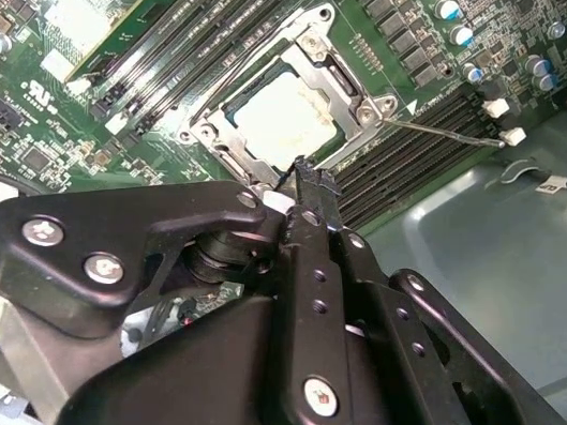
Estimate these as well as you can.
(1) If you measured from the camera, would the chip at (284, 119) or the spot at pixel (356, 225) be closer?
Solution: The chip at (284, 119)
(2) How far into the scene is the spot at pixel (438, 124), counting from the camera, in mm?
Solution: 227 millimetres
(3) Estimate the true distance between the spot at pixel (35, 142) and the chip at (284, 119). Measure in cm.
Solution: 13.6 centimetres
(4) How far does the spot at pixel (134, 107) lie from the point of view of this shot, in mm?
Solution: 213 millimetres
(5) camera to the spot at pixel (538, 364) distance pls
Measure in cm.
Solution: 15.5 centimetres
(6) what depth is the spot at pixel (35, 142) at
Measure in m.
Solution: 0.228 metres
